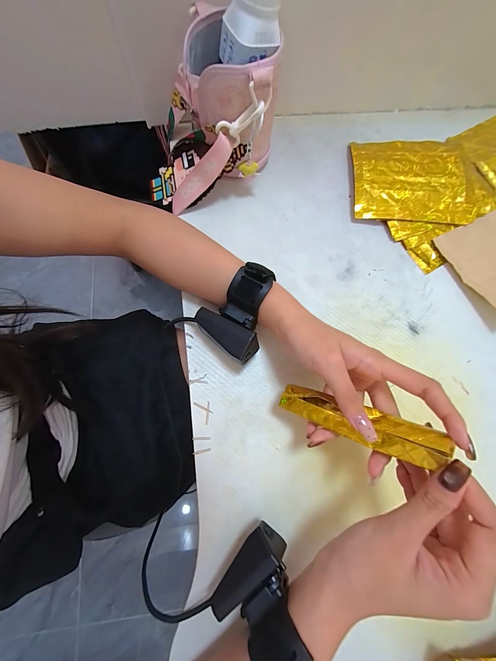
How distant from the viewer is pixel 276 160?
1.237 feet

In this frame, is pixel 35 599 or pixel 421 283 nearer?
pixel 421 283

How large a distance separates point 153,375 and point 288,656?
0.322 m

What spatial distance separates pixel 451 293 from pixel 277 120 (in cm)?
34.2

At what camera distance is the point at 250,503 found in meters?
0.266

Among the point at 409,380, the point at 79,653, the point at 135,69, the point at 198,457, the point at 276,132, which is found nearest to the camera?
the point at 409,380

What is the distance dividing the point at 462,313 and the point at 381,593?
304 millimetres

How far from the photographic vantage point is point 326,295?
1.077 feet

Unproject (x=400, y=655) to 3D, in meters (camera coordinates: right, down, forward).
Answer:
(0.135, 0.287, 0.238)

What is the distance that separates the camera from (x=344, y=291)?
13.02 inches

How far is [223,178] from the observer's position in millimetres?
364

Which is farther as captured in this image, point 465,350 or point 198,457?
point 465,350

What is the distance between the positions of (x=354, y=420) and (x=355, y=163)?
0.340 m

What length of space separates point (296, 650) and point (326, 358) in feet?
0.625

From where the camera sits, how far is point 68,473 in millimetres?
372

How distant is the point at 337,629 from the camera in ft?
0.573

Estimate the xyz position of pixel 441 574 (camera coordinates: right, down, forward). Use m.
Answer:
(0.112, 0.142, 0.156)

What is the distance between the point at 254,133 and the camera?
0.295 m

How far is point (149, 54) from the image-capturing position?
0.970 feet

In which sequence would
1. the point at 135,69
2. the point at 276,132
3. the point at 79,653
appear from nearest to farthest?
the point at 135,69
the point at 276,132
the point at 79,653

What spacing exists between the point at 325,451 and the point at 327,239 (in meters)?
0.253

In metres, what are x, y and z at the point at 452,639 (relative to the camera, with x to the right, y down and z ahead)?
(0.182, 0.276, 0.241)

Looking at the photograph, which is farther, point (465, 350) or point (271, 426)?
point (465, 350)
